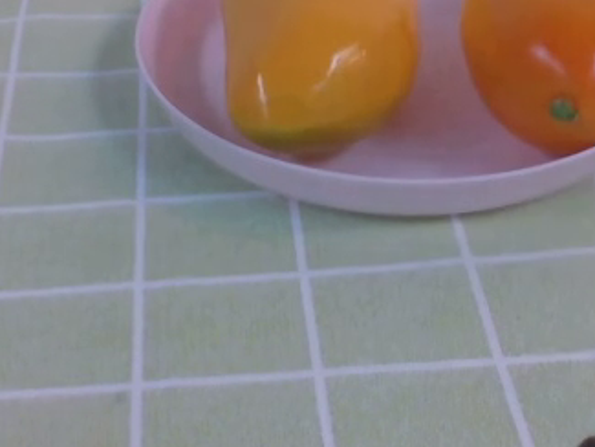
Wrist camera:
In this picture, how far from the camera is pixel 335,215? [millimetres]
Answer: about 345 mm
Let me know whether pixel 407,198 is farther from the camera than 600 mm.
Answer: no
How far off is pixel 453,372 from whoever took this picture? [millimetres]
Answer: about 293 mm
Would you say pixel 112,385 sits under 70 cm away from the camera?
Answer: yes
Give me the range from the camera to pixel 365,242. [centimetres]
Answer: about 33.5 cm
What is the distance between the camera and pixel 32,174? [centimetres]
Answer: about 36.5 cm
